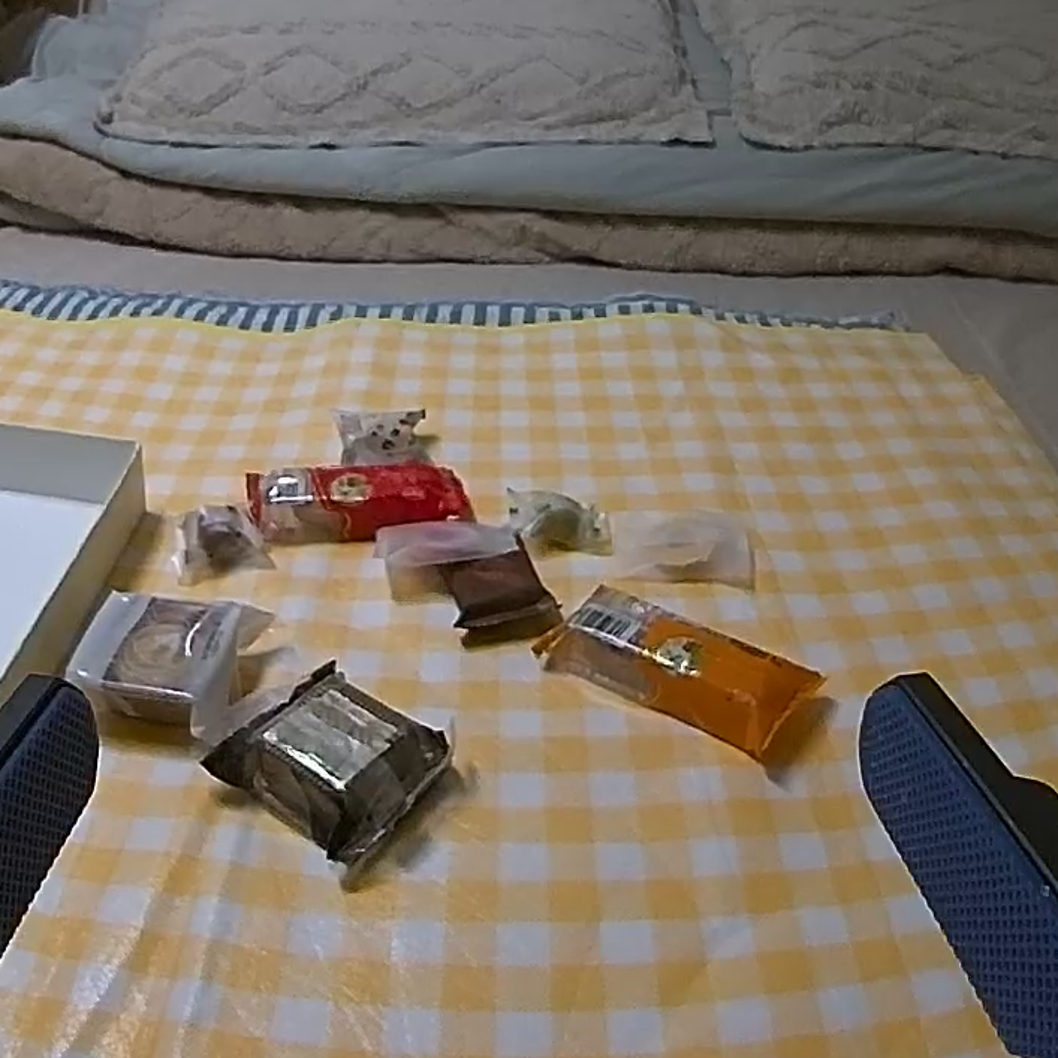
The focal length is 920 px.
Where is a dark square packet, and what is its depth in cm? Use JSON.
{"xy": [332, 762], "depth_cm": 34.6}
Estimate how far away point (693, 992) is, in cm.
27.6
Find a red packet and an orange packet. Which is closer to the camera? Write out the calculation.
Red packet: at (362, 500), depth: about 52.3 cm
Orange packet: at (684, 669), depth: about 38.9 cm
Compare the depths: 38.9 < 52.3
Answer: orange packet
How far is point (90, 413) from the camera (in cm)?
64.0
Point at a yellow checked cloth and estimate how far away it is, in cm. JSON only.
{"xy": [644, 1006], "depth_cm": 27.4}
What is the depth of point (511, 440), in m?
0.613
